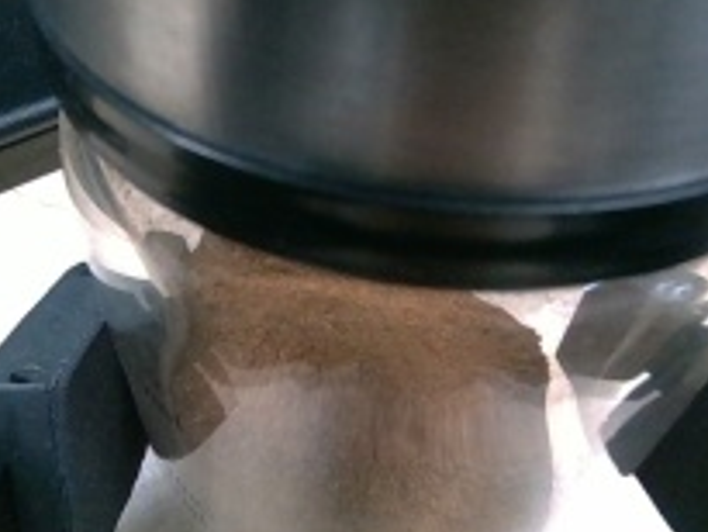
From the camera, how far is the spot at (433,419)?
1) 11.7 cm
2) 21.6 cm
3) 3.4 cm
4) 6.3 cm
4) 6.3 cm
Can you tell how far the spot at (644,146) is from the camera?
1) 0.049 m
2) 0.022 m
1) 0.049 m
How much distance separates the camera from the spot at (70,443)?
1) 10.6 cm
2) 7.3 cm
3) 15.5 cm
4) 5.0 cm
2) 7.3 cm
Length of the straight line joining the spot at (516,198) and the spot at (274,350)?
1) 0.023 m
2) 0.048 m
1) 0.023 m
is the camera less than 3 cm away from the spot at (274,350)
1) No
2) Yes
1) No
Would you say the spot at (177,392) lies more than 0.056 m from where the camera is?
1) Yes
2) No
1) Yes
